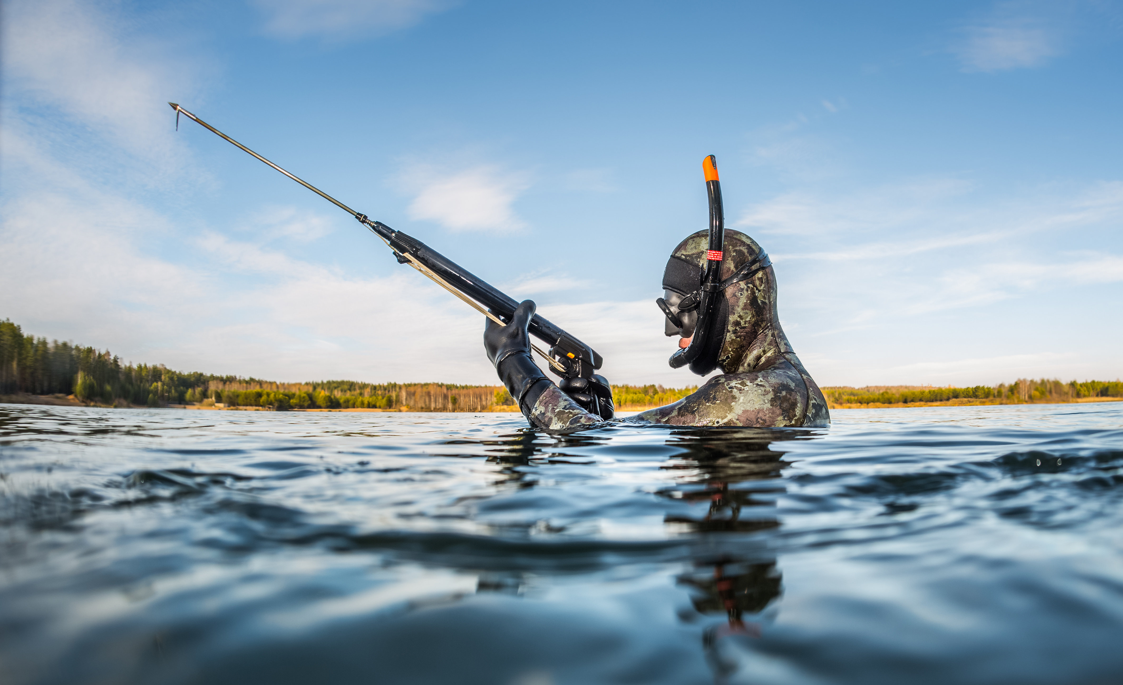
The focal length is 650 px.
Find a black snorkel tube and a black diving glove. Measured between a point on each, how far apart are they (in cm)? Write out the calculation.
Black snorkel tube: at (709, 272), depth: about 122.1 cm
Black diving glove: at (515, 357), depth: about 132.8 cm
Gap in the image plane: about 40.7 cm
Depth gap = 132.8 - 122.1 = 10.7 cm
Distance = sqrt(gap in the image plane^2 + depth gap^2) = sqrt(40.7^2 + 10.7^2) = 42.1 cm
